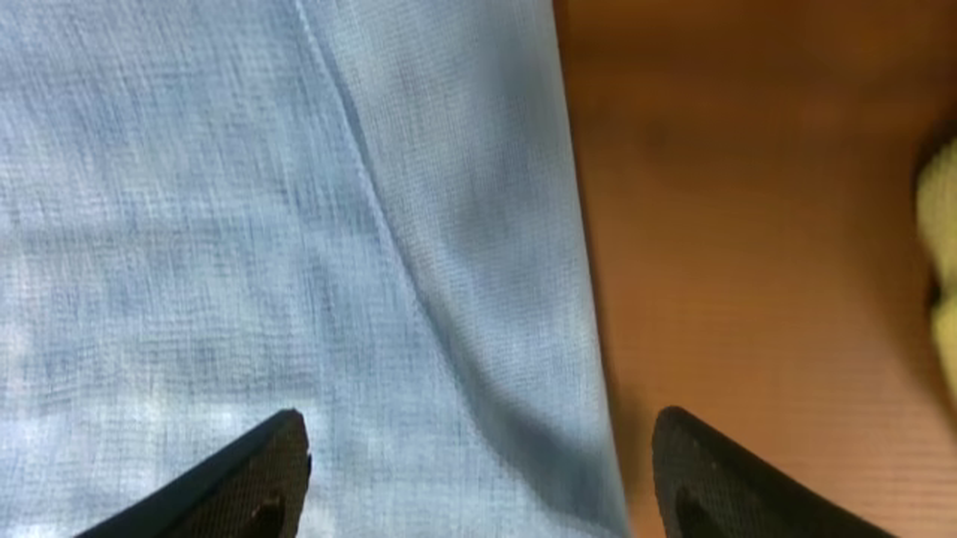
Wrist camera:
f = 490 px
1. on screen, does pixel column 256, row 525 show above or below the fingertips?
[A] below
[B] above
[A] below
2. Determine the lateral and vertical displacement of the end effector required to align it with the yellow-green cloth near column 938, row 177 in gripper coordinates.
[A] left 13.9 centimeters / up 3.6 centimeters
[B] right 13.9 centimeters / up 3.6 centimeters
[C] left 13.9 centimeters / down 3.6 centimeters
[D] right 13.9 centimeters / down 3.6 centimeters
[B] right 13.9 centimeters / up 3.6 centimeters
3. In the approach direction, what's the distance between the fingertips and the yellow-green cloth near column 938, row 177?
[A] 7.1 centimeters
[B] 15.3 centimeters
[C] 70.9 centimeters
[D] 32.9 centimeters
[A] 7.1 centimeters
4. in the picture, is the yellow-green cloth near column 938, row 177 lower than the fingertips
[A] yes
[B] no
[B] no
